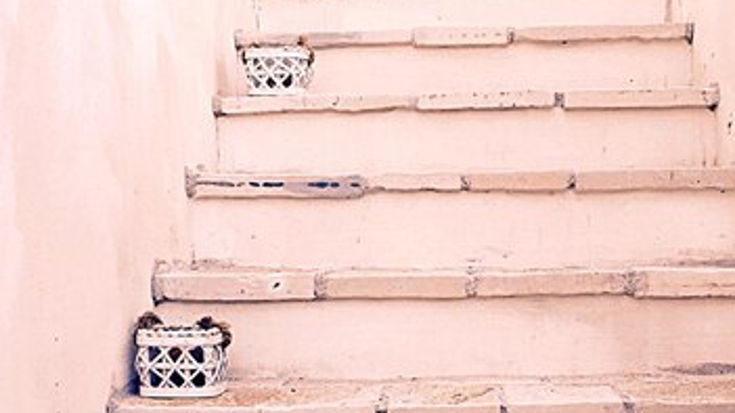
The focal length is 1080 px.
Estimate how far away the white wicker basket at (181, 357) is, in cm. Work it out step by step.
Edge pixels: (133, 362), (227, 362)
True size ≈ 16.9 cm
Size in pixels = 227 − 133 = 94 px
Distance from the camera = focal length × true size / size in pixels = 1080 × 16.9 / 94 = 194.2 cm
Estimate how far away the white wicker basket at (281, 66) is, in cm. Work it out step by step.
Edge pixels: (241, 63), (314, 63)
True size ≈ 18.8 cm
Size in pixels = 314 − 241 = 73 px
Distance from the camera = focal length × true size / size in pixels = 1080 × 18.8 / 73 = 278.1 cm
